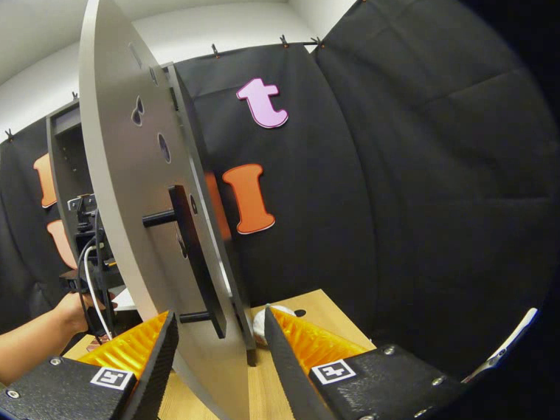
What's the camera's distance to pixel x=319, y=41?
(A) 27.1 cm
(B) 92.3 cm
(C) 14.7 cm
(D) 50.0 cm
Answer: B
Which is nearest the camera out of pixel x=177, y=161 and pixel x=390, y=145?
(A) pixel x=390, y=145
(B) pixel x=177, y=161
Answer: B
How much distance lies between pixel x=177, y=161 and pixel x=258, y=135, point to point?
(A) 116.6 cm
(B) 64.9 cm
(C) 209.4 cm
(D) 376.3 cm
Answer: B
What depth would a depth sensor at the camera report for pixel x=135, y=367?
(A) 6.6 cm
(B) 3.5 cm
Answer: A
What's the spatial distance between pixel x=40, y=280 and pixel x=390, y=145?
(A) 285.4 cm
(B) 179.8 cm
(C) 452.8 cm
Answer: B
